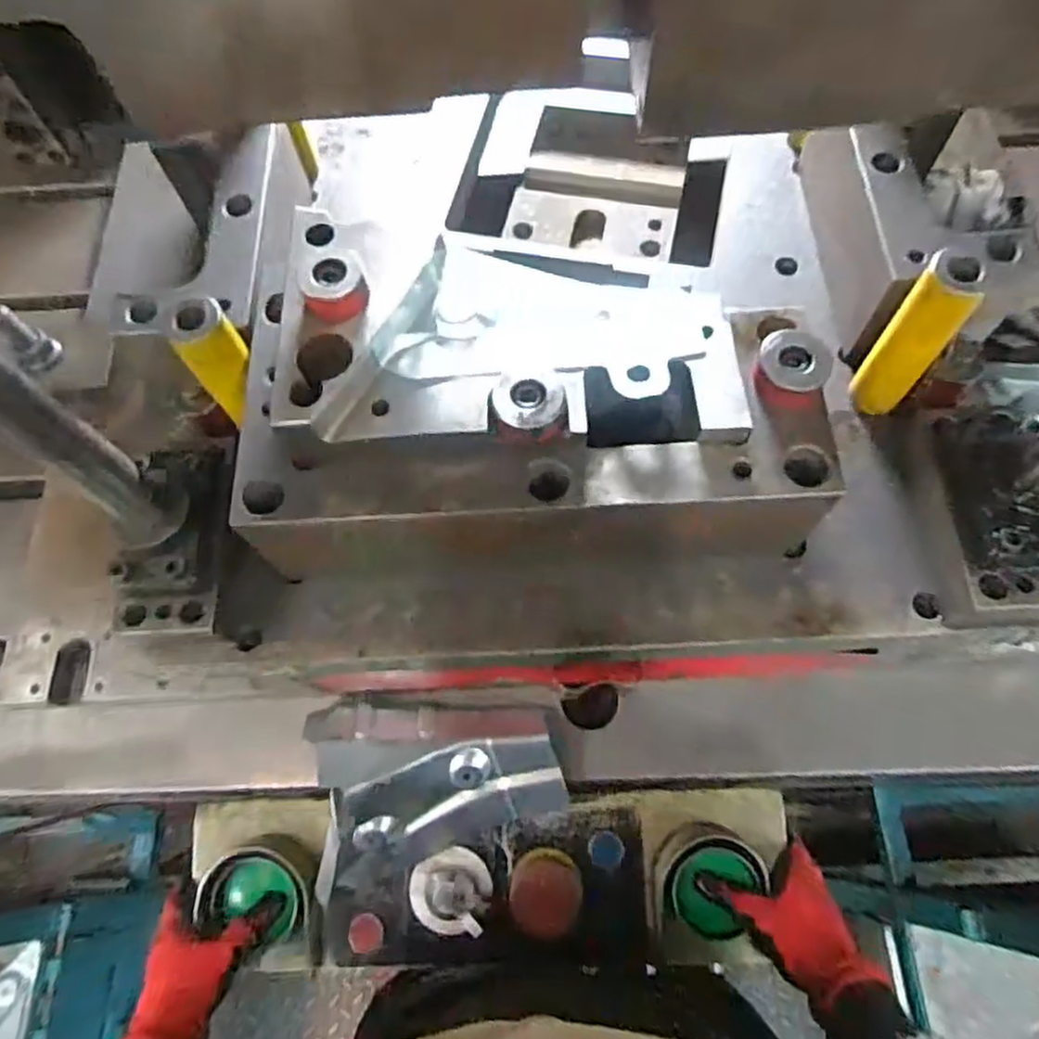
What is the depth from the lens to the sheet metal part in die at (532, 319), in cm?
46.6
